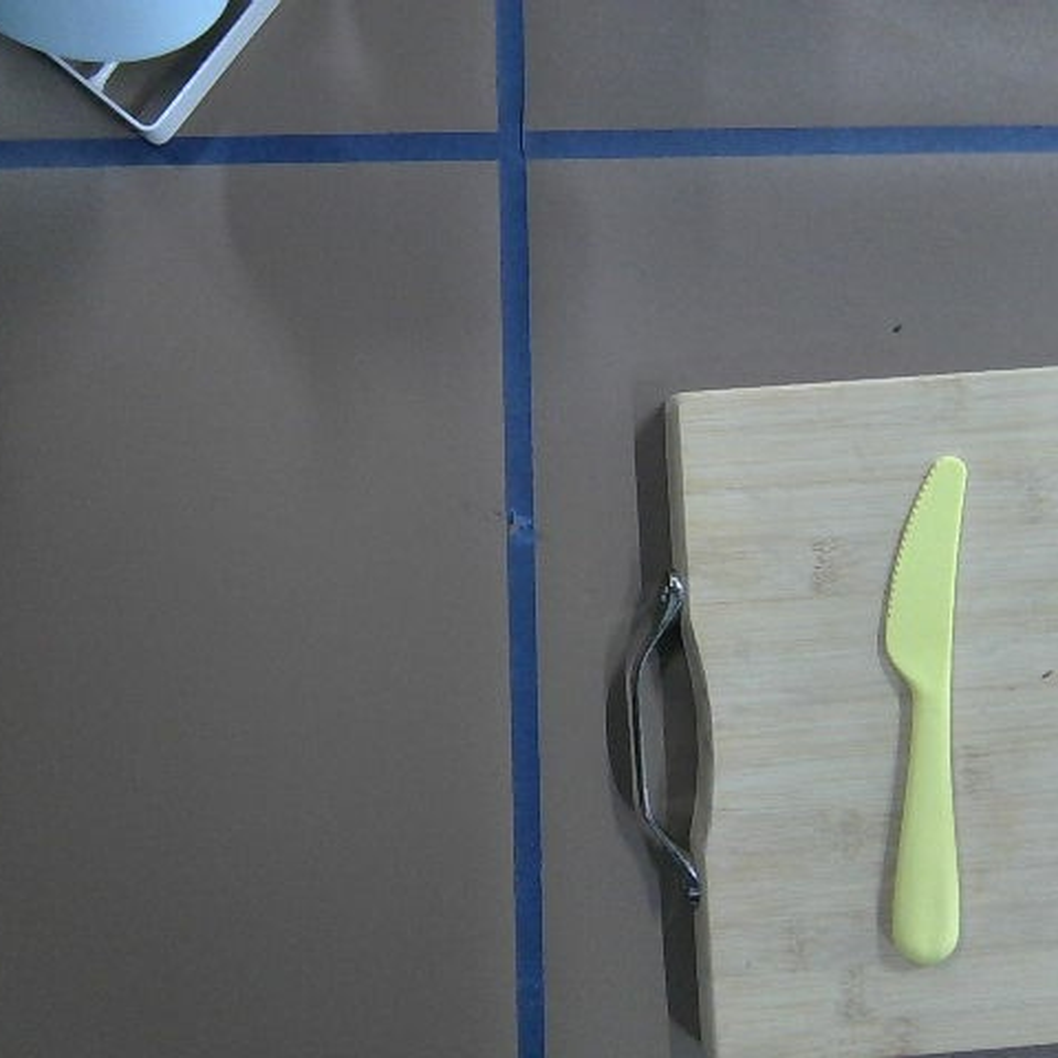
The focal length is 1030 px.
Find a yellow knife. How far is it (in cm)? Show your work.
Pixel: (929, 556)
Edge pixels: (917, 962), (927, 475)
Size in pixels = √((927 - 917)² + (962 - 475)²) = 487 px
Physical size ≈ 17.0 cm
Depth = focal length × physical size / size in pixels = 1030 × 17.0 / 487 = 36.0 cm
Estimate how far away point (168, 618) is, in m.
0.36
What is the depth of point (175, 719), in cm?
36.4
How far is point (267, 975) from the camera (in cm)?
36.7
